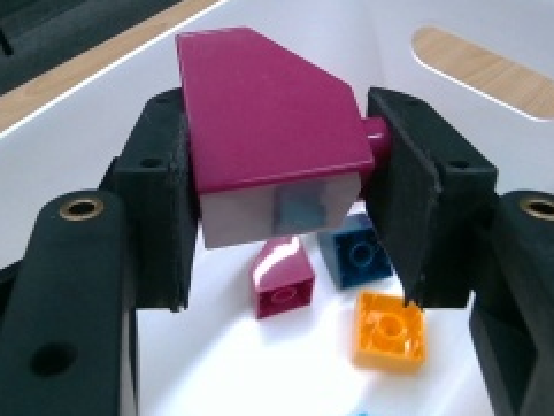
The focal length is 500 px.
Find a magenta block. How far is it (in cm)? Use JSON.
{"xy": [281, 272], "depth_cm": 25.1}
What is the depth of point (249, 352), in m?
0.260
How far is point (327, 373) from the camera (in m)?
0.252
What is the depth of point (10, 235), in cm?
18.5
